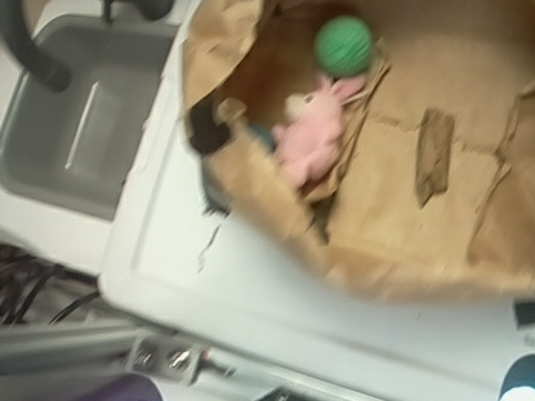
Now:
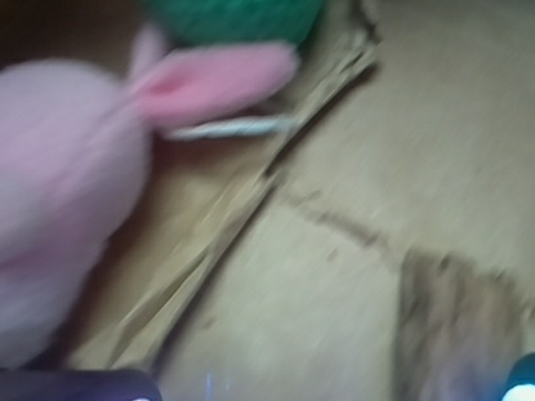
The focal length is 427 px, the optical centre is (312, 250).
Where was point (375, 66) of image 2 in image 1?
[389, 68]
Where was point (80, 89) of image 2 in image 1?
[320, 99]
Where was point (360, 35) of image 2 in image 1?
[382, 60]
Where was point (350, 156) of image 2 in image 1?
[386, 99]
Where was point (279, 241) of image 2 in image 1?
[370, 129]
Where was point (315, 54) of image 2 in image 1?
[369, 68]
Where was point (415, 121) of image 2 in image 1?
[405, 83]
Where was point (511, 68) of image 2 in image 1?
[434, 56]
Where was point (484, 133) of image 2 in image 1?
[427, 82]
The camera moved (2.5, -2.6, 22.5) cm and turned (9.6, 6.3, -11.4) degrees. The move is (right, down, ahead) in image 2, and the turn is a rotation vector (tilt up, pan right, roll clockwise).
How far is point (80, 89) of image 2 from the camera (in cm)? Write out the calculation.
Match in image 1: (320, 99)
Lens distortion: too large to triangulate
Depth ≈ 6.6 cm
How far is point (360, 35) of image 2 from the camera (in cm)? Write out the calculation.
Match in image 1: (382, 60)
Lens distortion: small
Without the rotation = (382, 60) rotated by (-9.6, -6.3, 11.4) degrees = (359, 154)
Parallax in y = 154 - 35 = 119 px
Pixels from centre = 154 - 250 = -96 px
Depth = (focal length * move down - pixels from centre * move ahead) / parallax = (427 * (-2.6) - (-96) * 22.5) / 119 = (-1110.2 - (-2160)) / 119 = 1049.8 / 119 = 8.8 cm
